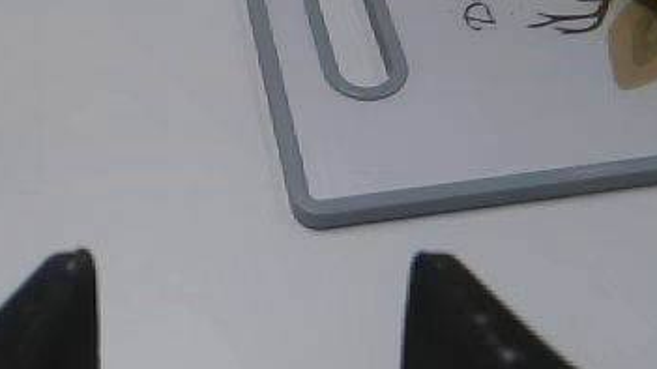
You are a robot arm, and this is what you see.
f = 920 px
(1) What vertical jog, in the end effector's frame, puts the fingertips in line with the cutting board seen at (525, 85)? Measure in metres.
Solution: 0.080 down
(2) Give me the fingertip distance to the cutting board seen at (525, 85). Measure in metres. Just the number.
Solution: 0.332
